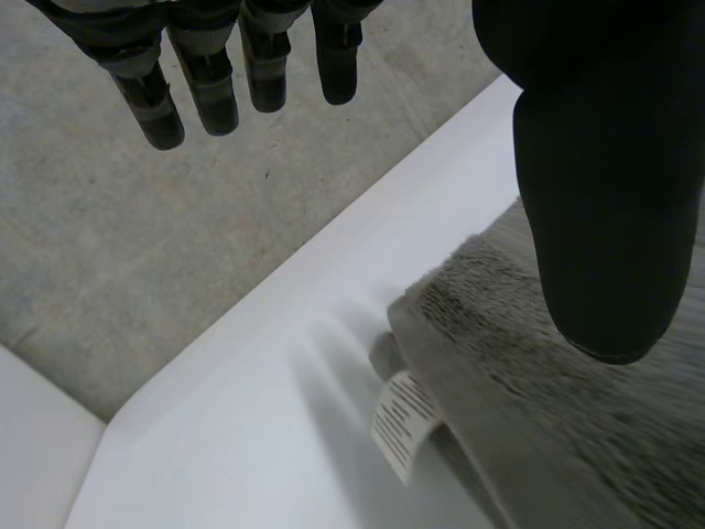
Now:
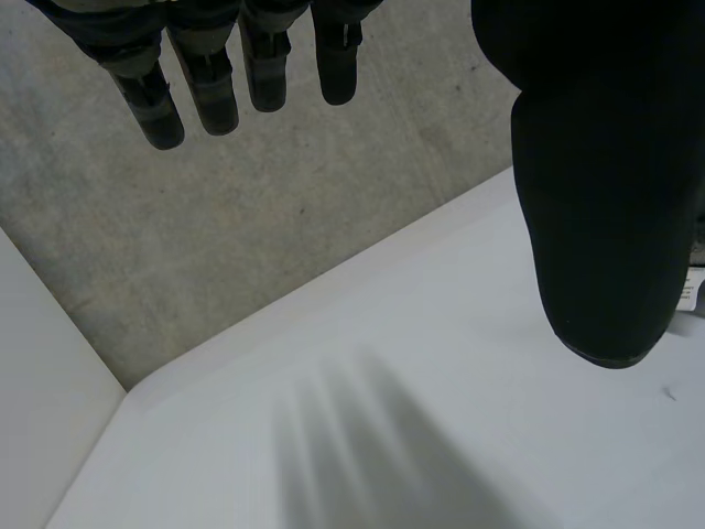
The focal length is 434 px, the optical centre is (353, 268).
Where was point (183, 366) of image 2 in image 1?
[165, 382]
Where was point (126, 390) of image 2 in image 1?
[105, 422]
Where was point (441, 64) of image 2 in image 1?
out of view
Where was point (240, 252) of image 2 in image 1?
[204, 237]
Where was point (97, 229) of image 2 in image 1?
[22, 242]
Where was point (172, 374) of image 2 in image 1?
[154, 394]
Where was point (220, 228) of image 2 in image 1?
[174, 213]
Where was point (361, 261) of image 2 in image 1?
[348, 220]
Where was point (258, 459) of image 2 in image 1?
[279, 500]
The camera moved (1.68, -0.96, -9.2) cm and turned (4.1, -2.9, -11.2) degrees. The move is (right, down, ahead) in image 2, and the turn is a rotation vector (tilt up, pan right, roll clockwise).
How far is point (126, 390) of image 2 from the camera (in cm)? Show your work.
Match in image 1: (105, 422)
Lens distortion: small
With the camera's turn undone = (105, 422) rotated by (-4.1, 2.9, 11.2) degrees = (100, 403)
Disparity in x = 100 − 126 = -26 px
Pixels from centre = 100 − 353 = -253 px
Depth = (focal length × move right − pixels from centre × move ahead) / disparity = (434 × 1.68 − (-253) × (-9.2)) / (-26) = (729.12 − 2327.6) / (-26) = -1598.48 / (-26) = 61.5 cm
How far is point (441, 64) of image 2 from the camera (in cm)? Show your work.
Match in image 1: out of view, so can't triangulate
Depth ≈ 66.6 cm
